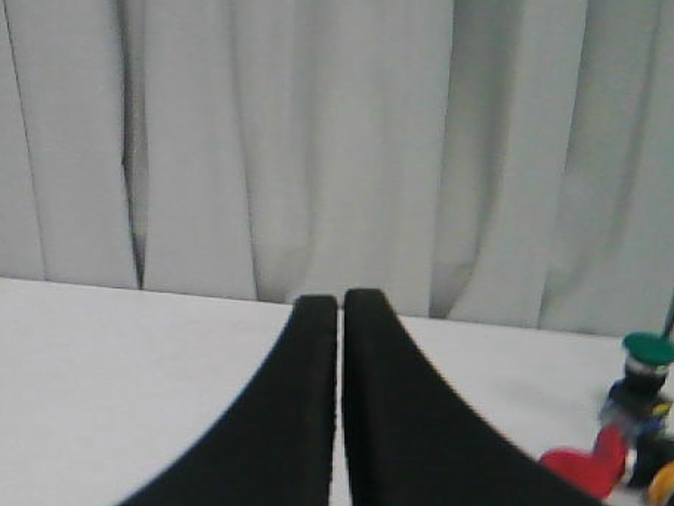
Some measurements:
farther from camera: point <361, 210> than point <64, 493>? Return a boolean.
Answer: True
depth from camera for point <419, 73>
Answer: 59.9 cm.
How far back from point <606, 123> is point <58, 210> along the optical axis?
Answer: 9.1 cm.
